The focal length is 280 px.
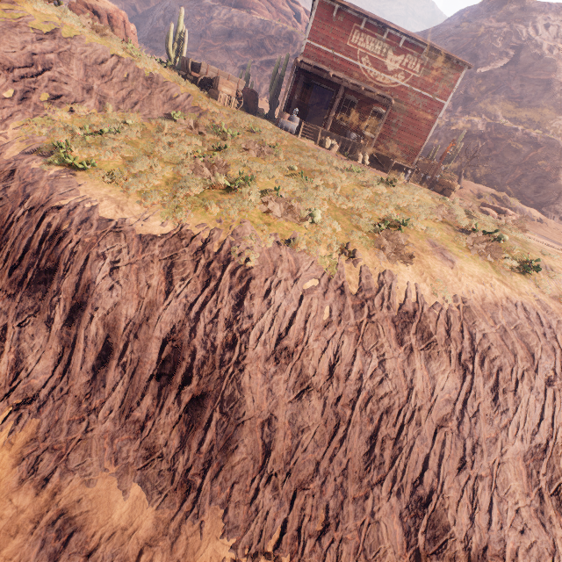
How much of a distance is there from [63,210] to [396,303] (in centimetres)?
885

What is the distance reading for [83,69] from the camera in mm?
11422

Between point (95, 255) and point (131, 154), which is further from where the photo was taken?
point (131, 154)

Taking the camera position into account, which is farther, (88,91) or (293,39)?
(293,39)

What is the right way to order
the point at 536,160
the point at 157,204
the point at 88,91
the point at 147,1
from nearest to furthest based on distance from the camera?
the point at 157,204, the point at 88,91, the point at 536,160, the point at 147,1

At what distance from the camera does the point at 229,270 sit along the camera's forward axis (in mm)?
6980

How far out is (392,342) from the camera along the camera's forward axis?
22.7 ft

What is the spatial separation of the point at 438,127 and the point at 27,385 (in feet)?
145

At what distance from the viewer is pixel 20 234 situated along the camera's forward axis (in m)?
7.03

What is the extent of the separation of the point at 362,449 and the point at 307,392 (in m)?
1.76

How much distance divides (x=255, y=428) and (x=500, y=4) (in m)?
73.5

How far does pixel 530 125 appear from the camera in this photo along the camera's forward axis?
115ft

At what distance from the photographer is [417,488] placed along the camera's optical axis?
252 inches

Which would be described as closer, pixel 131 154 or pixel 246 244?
pixel 246 244

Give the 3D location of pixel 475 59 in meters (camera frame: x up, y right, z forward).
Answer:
(32.06, 28.12, 40.62)

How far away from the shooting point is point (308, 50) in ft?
56.9

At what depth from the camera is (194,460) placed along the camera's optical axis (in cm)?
653

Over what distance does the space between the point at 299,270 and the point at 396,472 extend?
17.2ft

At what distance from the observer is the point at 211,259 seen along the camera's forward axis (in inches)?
276

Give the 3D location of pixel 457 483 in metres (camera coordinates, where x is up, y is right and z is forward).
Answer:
(-4.68, 4.10, 6.50)

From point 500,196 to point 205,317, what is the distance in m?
28.8

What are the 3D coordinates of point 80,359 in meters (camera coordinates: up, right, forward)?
(-1.89, -4.84, 6.77)

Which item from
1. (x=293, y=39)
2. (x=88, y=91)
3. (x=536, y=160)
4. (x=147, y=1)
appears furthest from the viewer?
(x=147, y=1)
